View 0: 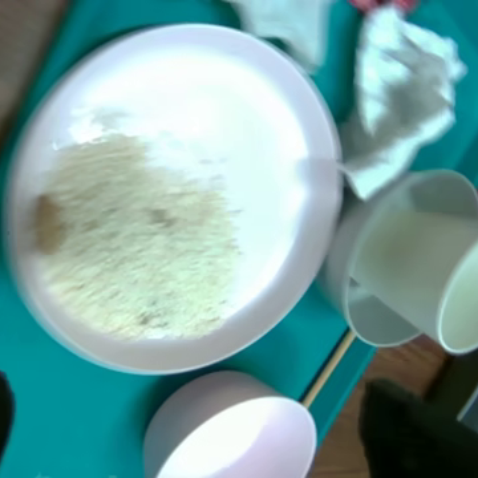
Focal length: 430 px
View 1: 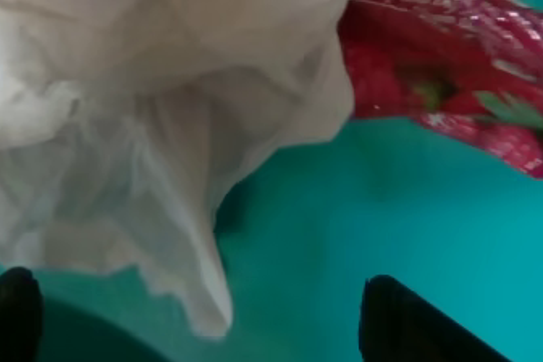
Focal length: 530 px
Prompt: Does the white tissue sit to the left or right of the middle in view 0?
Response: Right.

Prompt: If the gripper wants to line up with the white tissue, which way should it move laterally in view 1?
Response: Left.

